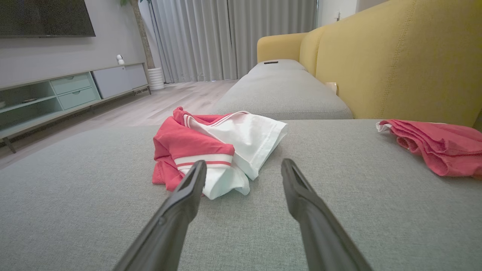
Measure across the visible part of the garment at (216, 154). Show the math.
True size ≈ 17.8 cm
Endpoints: (154, 150), (267, 158)
Size in pixels = √((267 − 154)² + (158 − 150)²) = 113 px
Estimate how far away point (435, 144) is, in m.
0.252
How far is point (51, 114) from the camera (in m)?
1.702
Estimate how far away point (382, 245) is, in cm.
17.5
